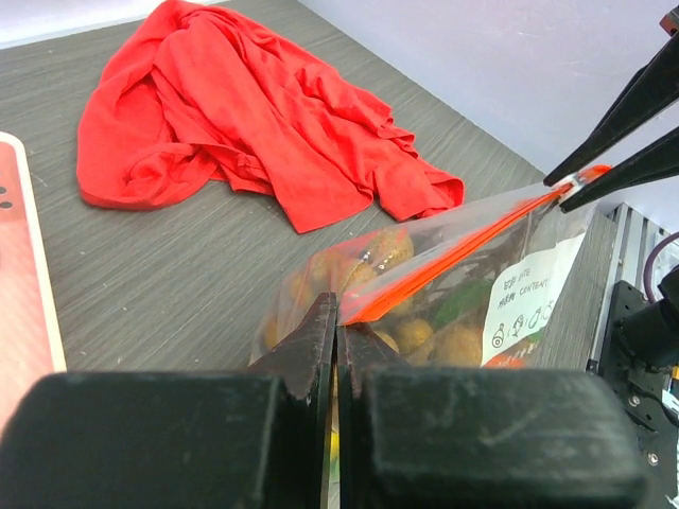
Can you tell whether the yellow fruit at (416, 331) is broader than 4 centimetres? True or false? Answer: false
